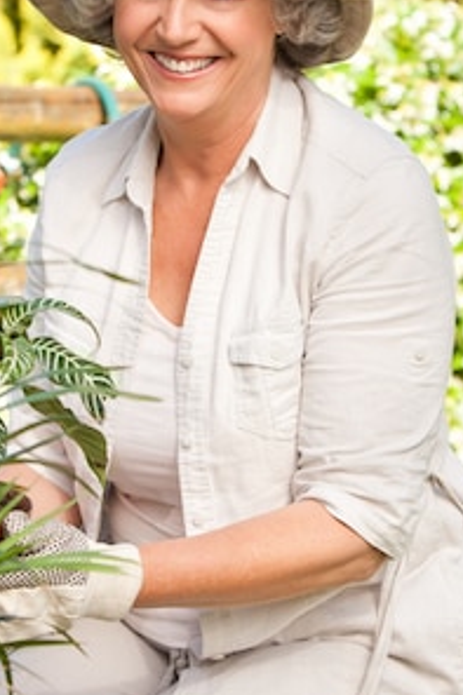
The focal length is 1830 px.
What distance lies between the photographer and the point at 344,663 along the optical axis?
2.57 meters

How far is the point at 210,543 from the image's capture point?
2306 mm

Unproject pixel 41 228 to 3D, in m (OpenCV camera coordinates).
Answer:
(-0.29, -0.18, 2.81)

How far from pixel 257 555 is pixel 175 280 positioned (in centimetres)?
53

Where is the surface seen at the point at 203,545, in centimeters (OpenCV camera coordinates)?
(-4, 25, 230)

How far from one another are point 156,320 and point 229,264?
14cm

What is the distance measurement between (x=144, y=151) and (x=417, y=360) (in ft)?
1.85

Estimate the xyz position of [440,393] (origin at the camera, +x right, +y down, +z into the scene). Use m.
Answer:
(0.29, 0.06, 2.54)

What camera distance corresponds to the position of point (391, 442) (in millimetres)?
2442

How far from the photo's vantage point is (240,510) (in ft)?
8.43

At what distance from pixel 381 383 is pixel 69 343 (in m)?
0.49

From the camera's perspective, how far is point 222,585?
7.56ft

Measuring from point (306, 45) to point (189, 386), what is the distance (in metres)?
0.54

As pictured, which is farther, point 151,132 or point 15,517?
point 151,132

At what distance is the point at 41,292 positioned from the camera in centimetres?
274

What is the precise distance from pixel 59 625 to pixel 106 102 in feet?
8.64

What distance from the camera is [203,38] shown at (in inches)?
98.3

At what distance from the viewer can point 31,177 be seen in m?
4.86

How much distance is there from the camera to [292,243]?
257 cm
